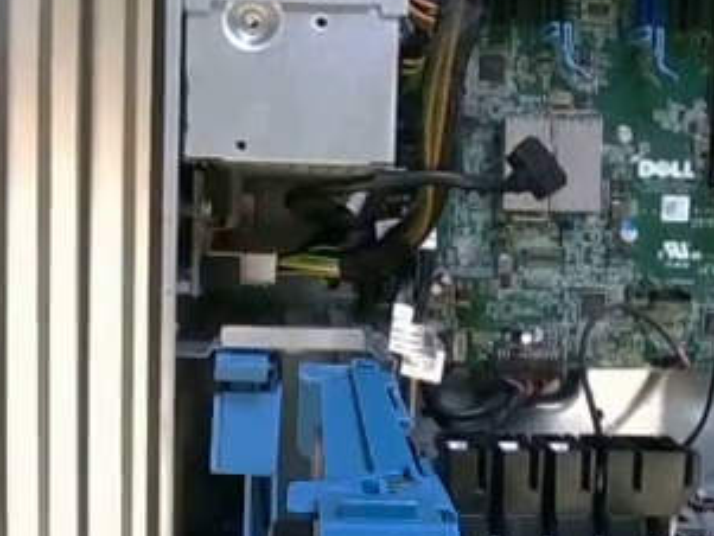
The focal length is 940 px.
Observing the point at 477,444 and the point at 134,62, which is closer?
the point at 477,444

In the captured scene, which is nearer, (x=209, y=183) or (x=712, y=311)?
(x=209, y=183)

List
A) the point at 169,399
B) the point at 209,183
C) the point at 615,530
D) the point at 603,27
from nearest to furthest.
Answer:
1. the point at 169,399
2. the point at 209,183
3. the point at 615,530
4. the point at 603,27

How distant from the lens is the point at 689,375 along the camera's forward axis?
455 mm

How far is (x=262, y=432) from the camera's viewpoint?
0.961 ft

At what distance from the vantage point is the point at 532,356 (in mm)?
440

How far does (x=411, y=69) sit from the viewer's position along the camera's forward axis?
1.272 ft

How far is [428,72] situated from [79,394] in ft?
0.756

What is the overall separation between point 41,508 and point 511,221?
0.872ft

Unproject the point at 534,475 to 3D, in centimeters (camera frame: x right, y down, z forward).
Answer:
(6.9, 8.2, 36.8)

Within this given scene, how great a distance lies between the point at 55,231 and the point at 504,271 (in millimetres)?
212

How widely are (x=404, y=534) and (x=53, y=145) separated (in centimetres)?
36.1

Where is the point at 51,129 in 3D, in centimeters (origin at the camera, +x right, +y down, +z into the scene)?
(-14.5, -6.5, 43.6)

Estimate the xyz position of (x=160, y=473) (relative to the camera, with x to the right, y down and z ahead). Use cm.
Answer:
(-5.9, 6.2, 27.7)

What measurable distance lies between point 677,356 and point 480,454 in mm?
126

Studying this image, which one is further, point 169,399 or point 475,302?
point 475,302

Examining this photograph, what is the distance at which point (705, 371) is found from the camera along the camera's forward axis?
0.449 meters

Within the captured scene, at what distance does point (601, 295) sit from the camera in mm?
441

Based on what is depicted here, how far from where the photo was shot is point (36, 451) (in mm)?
446

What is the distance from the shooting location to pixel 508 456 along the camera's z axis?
0.365 m

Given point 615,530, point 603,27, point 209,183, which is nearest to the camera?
point 209,183

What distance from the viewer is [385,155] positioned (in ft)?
0.920

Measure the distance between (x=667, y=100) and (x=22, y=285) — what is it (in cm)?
31.5
